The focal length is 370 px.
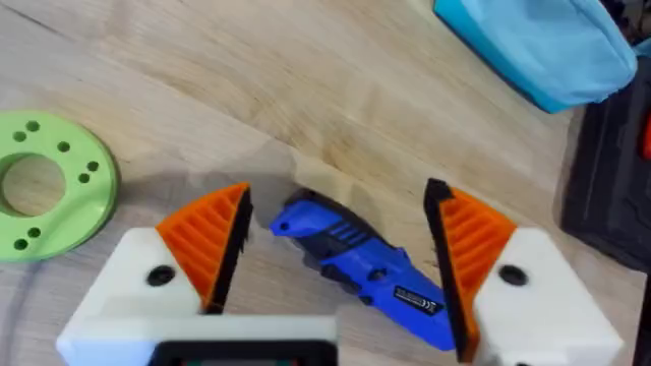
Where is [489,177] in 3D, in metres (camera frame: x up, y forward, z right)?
(0.000, 0.401, 0.172)

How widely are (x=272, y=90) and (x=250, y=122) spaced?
0.106 feet

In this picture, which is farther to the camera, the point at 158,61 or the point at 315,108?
the point at 315,108

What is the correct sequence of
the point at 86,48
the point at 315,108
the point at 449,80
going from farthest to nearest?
the point at 449,80, the point at 315,108, the point at 86,48

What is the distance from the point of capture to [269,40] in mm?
303

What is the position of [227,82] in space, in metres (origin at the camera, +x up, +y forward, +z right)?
(0.073, 0.287, -0.079)

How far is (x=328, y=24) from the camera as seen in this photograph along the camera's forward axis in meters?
0.327

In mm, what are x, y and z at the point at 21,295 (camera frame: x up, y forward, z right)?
(-72, 227, -188)

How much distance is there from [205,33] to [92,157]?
0.402ft

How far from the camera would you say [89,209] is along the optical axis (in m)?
0.227

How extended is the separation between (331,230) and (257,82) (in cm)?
13.1

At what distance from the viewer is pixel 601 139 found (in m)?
0.437

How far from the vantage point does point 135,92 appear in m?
0.260

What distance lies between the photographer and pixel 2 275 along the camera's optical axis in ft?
0.734

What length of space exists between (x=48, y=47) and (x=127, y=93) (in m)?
0.052

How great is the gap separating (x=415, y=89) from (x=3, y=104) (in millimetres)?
318

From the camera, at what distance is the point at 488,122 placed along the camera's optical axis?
404mm

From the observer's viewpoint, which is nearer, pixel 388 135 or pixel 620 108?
pixel 388 135

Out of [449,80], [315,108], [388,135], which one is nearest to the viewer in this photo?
[315,108]

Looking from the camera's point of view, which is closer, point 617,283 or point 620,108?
point 620,108

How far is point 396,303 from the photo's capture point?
0.292 metres

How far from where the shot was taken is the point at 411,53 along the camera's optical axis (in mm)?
365

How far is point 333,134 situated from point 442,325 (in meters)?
0.183
